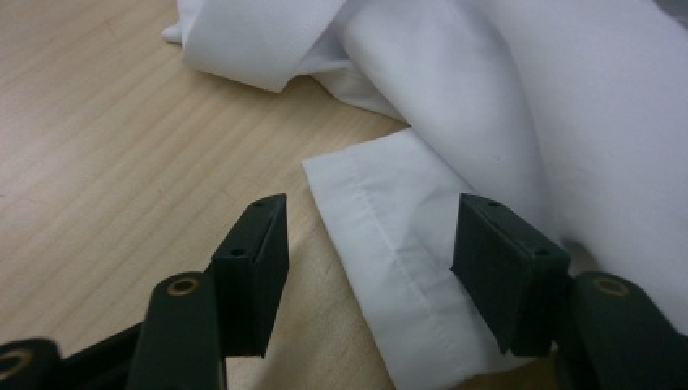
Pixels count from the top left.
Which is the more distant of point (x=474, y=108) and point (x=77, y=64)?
point (x=77, y=64)
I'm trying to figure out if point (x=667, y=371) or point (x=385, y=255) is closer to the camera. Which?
point (x=667, y=371)
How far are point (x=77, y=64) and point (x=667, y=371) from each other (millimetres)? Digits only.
219
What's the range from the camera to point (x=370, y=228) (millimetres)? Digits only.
102
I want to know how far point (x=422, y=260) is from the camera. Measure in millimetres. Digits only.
98
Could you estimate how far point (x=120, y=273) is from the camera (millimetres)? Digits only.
115
